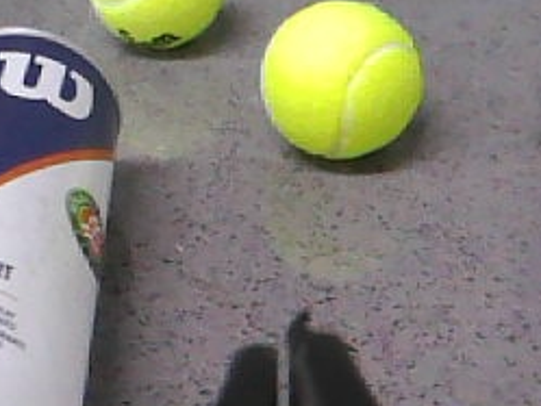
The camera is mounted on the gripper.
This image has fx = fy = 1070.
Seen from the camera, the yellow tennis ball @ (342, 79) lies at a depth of 16.5 inches.
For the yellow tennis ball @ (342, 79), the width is 2.6 inches.
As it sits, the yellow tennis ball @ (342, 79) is 2.5 inches tall.
